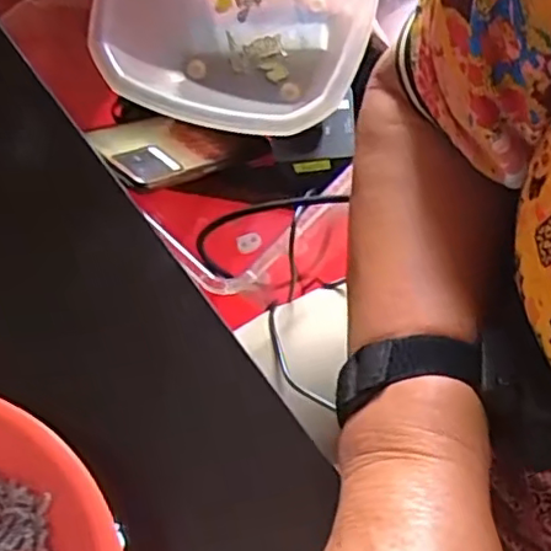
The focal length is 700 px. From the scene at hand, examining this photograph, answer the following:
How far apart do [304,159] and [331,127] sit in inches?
1.42

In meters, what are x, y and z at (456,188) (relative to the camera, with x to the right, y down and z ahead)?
(0.084, -0.040, 0.316)

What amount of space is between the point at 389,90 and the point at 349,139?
288 mm

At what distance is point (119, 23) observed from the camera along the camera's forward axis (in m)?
0.614

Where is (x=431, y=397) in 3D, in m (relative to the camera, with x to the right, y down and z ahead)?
(0.056, 0.044, 0.244)

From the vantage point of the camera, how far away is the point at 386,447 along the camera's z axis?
240mm

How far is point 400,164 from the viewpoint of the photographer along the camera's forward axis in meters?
0.315

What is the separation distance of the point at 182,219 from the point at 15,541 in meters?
0.408

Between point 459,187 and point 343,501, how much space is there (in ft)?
0.505

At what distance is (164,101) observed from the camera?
0.564 meters

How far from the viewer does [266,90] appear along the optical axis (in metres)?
0.629

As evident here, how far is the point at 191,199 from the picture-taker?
664 millimetres

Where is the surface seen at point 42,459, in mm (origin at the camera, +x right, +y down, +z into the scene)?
(-89, 73, 295)

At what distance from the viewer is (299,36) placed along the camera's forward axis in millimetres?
641

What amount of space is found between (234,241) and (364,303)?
35.8cm

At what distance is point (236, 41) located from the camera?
2.135 ft

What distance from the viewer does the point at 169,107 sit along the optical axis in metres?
0.566
